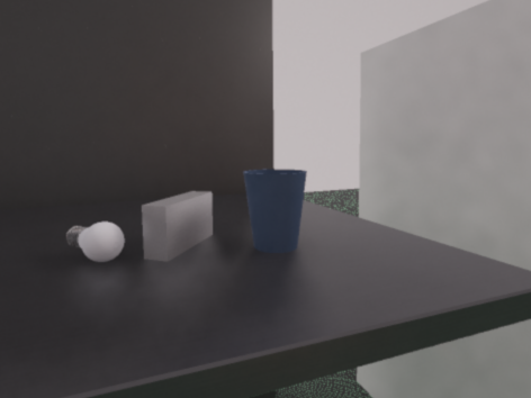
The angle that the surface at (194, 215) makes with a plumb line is 0 degrees.
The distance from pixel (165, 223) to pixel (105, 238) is 69 millimeters.
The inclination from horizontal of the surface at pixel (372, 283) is 0 degrees.
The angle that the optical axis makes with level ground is 9 degrees.
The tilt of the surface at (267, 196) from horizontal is 83 degrees.
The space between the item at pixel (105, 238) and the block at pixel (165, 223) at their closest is 23 millimeters.
